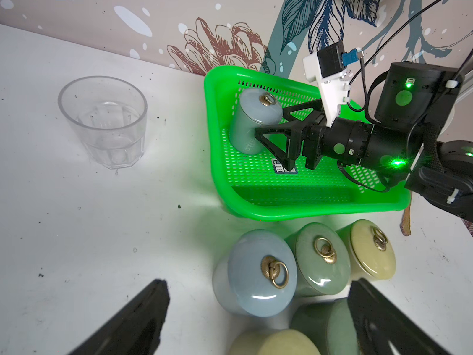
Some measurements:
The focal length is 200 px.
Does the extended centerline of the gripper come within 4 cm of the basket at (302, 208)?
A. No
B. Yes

A.

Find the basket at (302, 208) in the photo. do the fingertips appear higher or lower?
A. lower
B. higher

A.

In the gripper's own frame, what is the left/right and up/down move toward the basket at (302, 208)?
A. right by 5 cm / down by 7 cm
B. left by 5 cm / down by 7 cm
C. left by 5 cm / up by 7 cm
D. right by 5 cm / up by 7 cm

A.

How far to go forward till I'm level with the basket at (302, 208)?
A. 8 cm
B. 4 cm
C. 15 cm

C.

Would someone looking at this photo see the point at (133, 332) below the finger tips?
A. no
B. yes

B.

